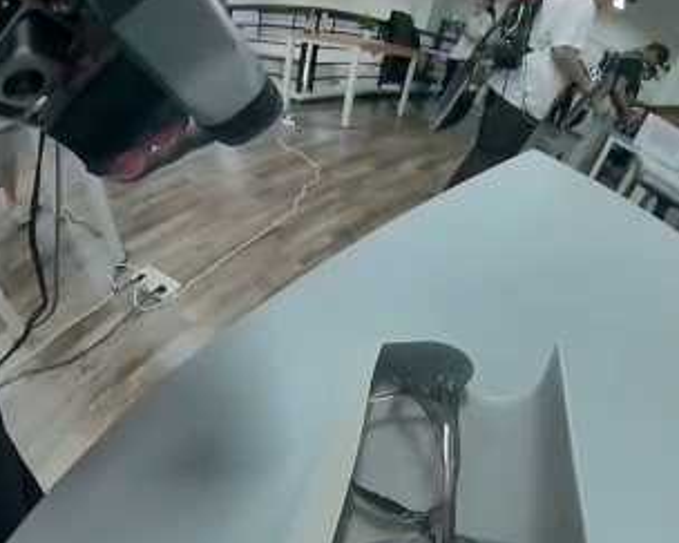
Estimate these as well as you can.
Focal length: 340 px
| the point at (166, 186) depth from viewpoint | 2.05m |
| the point at (331, 146) camera depth | 2.73m |
| distance from the point at (639, 318) to the case at (519, 463) | 0.24m |
| depth reading for the case at (519, 463) | 0.12m |
| the point at (358, 128) z-depth | 3.21m |
| the point at (316, 220) camera distance | 1.83m |
| camera proximity the point at (257, 251) vs the point at (204, 492) | the point at (204, 492) |
| the point at (639, 318) depth | 0.24m |
